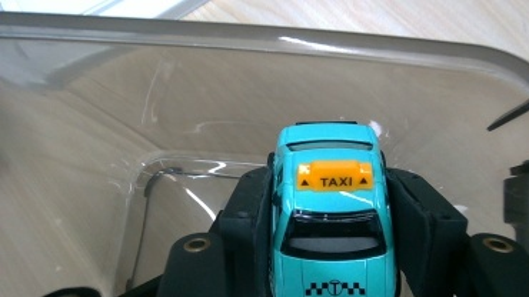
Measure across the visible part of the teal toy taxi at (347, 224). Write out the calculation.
Physical span ~ 3.2 cm
Opposite edges: (271, 225), (390, 224)
Apparent span = sqrt((390 - 271)**2 + (225 - 224)**2) = 119 px
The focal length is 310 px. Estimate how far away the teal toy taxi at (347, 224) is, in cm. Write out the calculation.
Depth = focal length * physical span / apparent span = 310 * 3.2 / 119 = 8.3 cm
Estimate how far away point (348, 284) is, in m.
0.081
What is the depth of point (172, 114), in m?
0.238
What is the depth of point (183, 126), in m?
0.236
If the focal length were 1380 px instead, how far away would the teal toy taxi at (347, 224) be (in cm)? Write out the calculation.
Depth = focal length * physical span / apparent span = 1380 * 3.2 / 119 = 37.1 cm
